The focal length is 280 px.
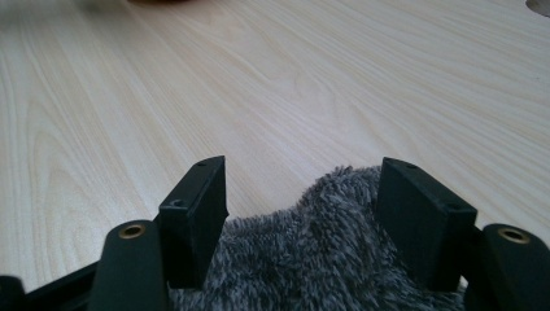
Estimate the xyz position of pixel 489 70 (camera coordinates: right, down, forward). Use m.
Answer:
(0.172, -0.068, 0.223)

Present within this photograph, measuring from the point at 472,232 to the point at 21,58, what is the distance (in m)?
0.355

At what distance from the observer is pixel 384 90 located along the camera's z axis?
0.213 meters

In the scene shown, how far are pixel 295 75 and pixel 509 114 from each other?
0.504ft

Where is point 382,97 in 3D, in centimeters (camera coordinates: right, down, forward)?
(7.9, -4.3, 20.8)

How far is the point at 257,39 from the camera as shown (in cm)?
26.2

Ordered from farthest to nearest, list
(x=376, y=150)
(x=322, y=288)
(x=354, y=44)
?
1. (x=354, y=44)
2. (x=376, y=150)
3. (x=322, y=288)

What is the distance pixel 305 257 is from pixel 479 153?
0.446 ft

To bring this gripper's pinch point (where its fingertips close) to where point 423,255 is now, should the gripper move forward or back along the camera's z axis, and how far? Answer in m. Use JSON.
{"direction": "back", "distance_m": 0.038}

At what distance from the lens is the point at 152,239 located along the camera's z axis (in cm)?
6.2

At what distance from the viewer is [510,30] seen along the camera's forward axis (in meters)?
0.258

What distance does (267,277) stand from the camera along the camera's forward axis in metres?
0.113

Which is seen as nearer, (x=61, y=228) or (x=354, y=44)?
(x=61, y=228)

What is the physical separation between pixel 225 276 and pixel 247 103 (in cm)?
12.9

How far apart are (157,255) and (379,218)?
0.074 m

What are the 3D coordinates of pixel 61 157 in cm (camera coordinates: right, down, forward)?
(-13.9, 0.1, 18.3)

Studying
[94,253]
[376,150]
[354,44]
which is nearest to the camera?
[94,253]

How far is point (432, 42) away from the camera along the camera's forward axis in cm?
25.1

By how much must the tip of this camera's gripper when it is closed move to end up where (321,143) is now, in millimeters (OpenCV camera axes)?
(21, -14, 71)

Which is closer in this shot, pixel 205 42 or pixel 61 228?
pixel 61 228

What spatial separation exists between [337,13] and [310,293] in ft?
0.908

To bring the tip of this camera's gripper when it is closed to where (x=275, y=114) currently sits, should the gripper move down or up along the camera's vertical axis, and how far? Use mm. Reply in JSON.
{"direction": "up", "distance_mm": 35}

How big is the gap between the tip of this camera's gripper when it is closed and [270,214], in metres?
0.040

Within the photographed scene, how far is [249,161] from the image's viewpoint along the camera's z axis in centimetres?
17.6

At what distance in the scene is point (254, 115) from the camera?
200 mm

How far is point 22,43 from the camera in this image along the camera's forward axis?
0.902 ft

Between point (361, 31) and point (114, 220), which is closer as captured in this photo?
point (114, 220)
